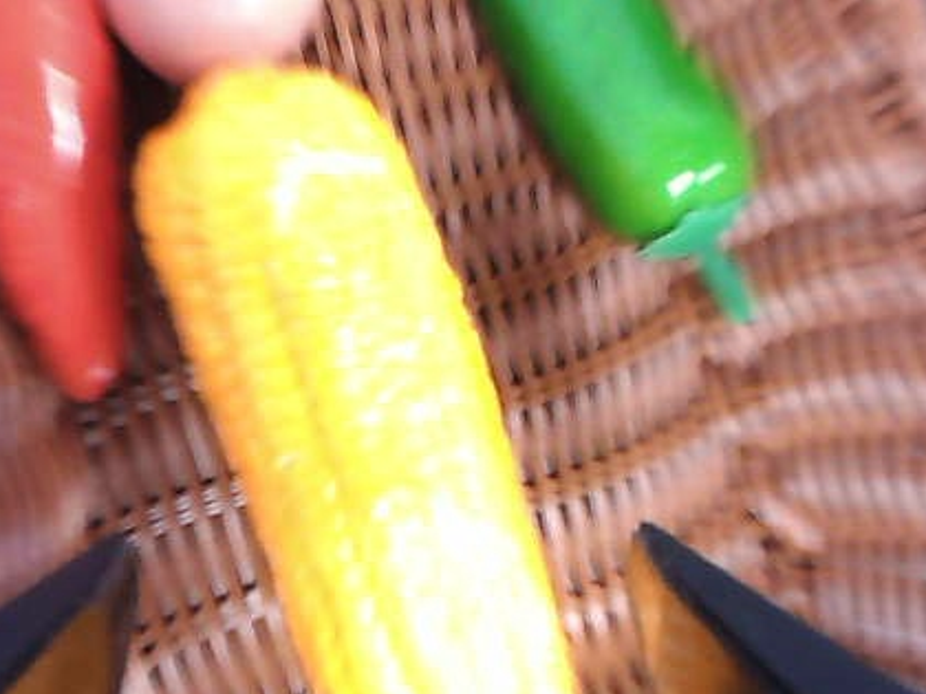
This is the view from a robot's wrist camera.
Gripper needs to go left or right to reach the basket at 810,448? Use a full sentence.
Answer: With respect to the fingers, the basket at 810,448 is located on the right.
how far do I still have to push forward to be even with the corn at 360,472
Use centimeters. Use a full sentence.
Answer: The forward offset of the corn at 360,472 from the gripper's fingertips along the approach axis is 3.0 centimeters.
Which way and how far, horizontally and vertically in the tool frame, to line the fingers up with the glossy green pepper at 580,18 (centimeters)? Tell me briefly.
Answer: It's 3.6 centimeters right and 5.7 centimeters up.
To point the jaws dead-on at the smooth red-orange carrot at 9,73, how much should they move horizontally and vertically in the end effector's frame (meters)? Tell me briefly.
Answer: The gripper should go 0.064 meters left and 0.050 meters up.
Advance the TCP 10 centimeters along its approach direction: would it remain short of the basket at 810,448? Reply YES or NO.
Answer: NO
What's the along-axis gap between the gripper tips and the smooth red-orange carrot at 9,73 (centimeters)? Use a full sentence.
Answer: Depth-wise, along the approach, the smooth red-orange carrot at 9,73 lies in front of the fingers by 6.8 centimeters.
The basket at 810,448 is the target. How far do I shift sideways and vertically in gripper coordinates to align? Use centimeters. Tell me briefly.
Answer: You'd move 8.4 centimeters right and 2.4 centimeters down.
